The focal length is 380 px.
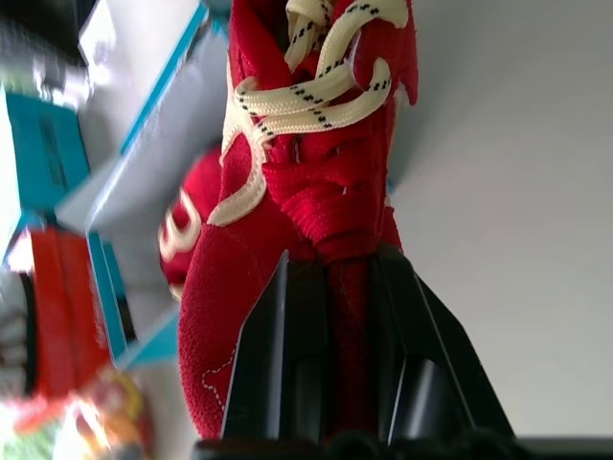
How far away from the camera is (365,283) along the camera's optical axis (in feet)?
0.256

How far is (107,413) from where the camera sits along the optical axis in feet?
1.088

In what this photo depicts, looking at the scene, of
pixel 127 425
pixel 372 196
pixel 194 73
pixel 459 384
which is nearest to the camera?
pixel 459 384

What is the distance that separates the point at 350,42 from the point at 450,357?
0.215ft

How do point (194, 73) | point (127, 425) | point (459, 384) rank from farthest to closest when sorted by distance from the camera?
point (127, 425)
point (194, 73)
point (459, 384)

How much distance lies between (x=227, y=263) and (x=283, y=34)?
0.062m

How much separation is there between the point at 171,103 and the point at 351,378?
0.206 metres

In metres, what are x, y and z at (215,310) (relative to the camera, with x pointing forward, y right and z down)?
(0.093, -0.022, 0.020)

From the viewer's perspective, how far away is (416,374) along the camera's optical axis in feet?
0.201

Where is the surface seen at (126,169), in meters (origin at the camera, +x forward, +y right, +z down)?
(0.246, -0.117, -0.041)

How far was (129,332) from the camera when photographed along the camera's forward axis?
9.30 inches

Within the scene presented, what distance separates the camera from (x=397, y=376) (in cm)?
6.2

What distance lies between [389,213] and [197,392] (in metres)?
0.063

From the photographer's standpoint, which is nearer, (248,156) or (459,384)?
(459,384)

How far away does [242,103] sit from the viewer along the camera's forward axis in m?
0.092

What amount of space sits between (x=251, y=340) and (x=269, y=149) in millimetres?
48

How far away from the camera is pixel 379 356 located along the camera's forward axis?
0.228 ft

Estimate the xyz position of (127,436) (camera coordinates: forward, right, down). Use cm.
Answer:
(32.8, -15.6, 17.9)

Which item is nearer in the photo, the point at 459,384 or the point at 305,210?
the point at 459,384

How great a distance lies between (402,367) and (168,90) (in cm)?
21.3

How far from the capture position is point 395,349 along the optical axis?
0.203 ft

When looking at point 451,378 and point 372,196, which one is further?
point 372,196

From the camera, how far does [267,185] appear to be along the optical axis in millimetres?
94
